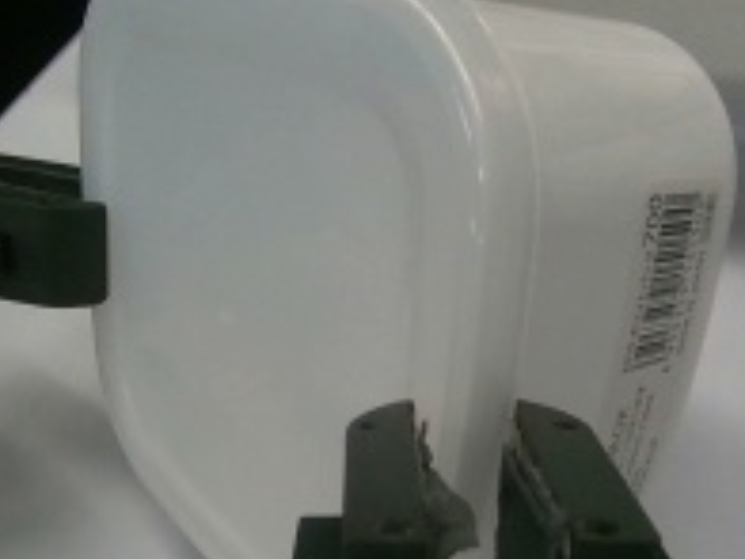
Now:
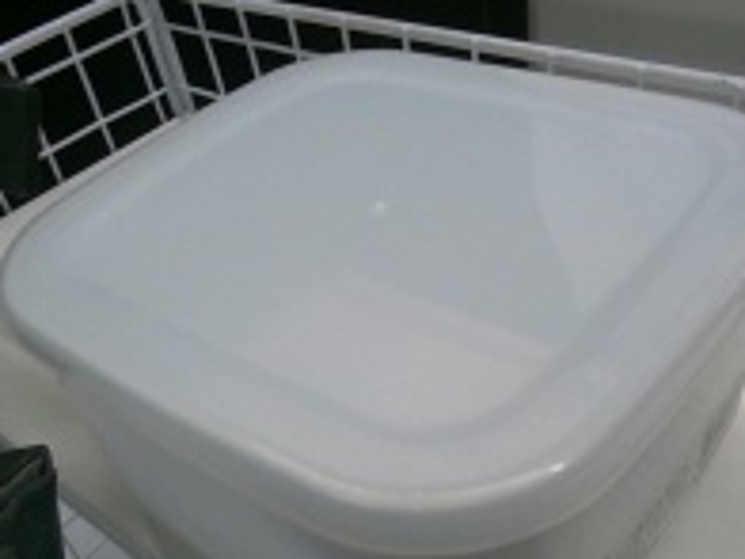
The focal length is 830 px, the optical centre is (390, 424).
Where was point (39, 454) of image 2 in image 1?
on the gripper
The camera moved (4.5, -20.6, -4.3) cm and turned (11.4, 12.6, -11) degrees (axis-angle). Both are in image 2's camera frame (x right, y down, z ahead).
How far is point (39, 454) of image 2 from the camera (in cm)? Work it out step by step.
Match in image 1: it moves with the camera, so can't triangulate
Depth ≈ 8.2 cm
